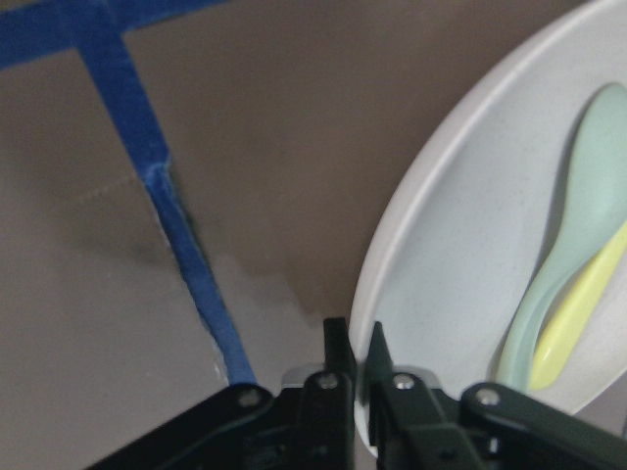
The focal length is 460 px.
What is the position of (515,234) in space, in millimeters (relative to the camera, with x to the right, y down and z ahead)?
(77, 0, 182)

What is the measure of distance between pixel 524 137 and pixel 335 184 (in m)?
0.067

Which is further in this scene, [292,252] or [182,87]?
[292,252]

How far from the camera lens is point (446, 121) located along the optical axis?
145 millimetres

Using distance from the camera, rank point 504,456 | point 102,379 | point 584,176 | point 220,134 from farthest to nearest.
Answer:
1. point 584,176
2. point 102,379
3. point 220,134
4. point 504,456

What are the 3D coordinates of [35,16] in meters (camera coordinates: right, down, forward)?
(-0.063, -0.048, 0.101)

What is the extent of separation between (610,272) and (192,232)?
0.608ft

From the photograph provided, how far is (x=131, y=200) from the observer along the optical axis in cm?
12.8

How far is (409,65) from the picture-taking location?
14.1 cm

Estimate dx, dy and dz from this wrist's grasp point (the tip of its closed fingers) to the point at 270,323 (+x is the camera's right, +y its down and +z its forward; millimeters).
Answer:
(-30, -6, 7)

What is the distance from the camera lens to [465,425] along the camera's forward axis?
4.01 inches

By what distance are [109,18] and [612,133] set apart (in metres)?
0.165

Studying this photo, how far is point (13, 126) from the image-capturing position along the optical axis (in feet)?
0.357

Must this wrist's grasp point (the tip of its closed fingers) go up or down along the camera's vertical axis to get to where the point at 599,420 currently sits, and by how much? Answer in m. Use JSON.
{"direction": "down", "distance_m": 0.093}

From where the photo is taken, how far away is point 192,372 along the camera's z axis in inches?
6.41

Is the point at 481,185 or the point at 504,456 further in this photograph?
the point at 481,185

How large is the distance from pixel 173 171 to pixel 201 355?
0.068m

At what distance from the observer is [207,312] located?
0.154 m

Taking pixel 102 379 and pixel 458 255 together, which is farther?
pixel 458 255

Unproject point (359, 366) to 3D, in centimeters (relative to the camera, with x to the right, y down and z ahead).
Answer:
(1.1, 3.8, 13.2)

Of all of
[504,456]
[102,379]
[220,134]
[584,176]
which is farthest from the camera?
[584,176]

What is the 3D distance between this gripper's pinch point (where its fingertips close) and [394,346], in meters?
0.027

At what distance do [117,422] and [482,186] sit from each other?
152 mm

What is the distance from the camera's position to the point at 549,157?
0.166m

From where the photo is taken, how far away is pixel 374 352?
5.11 inches

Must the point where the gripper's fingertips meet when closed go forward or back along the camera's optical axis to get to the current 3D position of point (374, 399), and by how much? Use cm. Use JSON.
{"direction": "back", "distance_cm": 4.1}
